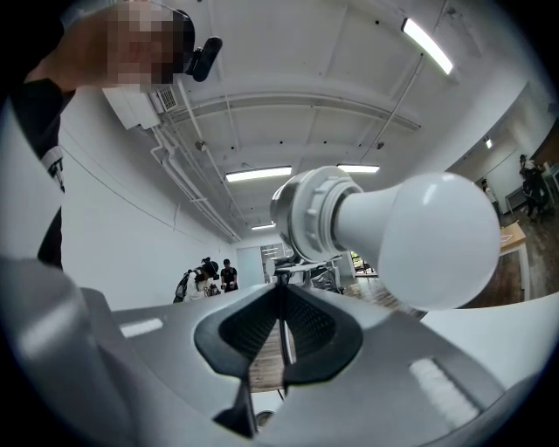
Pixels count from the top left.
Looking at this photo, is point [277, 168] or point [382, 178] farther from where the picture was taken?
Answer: Point [382, 178].
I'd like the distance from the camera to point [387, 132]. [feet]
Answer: 7.6ft.
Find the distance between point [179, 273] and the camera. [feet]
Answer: 6.9ft.
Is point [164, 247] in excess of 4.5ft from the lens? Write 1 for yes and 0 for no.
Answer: 1
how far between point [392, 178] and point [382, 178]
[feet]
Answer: 1.4ft.
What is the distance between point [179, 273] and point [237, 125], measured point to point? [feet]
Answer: 10.0ft.
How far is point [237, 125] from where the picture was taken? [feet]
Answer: 6.6ft.
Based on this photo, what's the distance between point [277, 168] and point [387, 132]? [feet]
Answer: 9.4ft.
